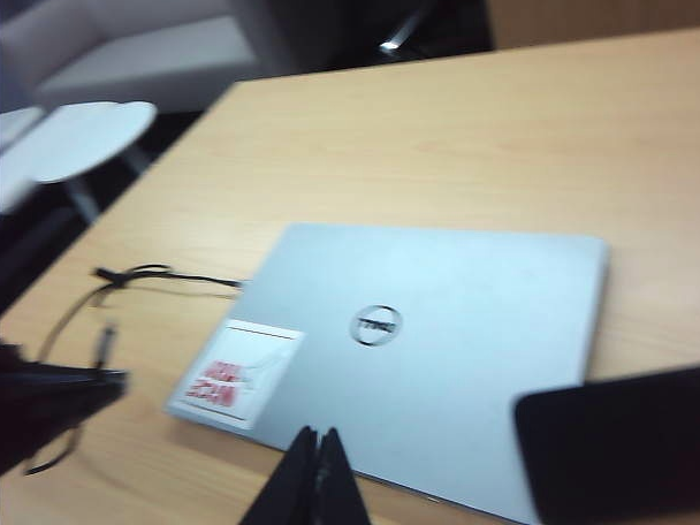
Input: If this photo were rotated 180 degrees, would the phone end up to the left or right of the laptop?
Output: left
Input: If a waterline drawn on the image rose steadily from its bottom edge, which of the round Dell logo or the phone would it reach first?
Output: the phone
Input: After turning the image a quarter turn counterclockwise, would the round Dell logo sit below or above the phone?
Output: below
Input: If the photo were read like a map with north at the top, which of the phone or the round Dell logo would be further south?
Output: the phone
